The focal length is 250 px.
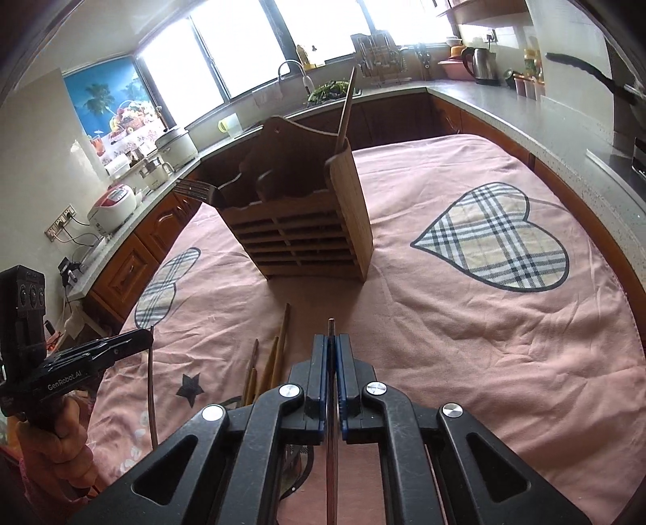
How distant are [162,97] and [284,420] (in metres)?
2.836

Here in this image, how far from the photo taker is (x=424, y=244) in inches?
11.16

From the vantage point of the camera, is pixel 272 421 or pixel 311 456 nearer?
pixel 272 421

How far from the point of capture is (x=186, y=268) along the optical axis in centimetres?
43.8

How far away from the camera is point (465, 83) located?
853mm

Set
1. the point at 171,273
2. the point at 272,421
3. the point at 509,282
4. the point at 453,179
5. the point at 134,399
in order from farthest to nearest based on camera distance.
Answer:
the point at 171,273 > the point at 453,179 > the point at 134,399 > the point at 509,282 > the point at 272,421

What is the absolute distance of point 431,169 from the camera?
1.292 ft

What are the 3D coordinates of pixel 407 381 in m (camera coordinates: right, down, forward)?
(0.065, 0.085, 0.182)

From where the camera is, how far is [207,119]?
64.73 inches

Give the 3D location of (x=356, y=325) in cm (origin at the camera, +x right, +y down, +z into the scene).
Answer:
(2.7, 4.7, 23.9)

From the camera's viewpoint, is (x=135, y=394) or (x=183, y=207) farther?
(x=183, y=207)

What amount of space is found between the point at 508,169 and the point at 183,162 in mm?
1843

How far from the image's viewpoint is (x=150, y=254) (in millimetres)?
1016

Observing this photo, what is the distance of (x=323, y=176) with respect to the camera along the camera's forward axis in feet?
0.788

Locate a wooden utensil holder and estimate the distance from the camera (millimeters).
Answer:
(299, 234), 251 millimeters

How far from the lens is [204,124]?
1.677 m

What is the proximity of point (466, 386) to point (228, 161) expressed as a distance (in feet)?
5.354

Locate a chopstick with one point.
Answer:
(345, 109)

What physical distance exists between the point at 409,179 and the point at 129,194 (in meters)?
1.419

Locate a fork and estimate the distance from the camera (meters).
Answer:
(198, 190), 0.231 meters
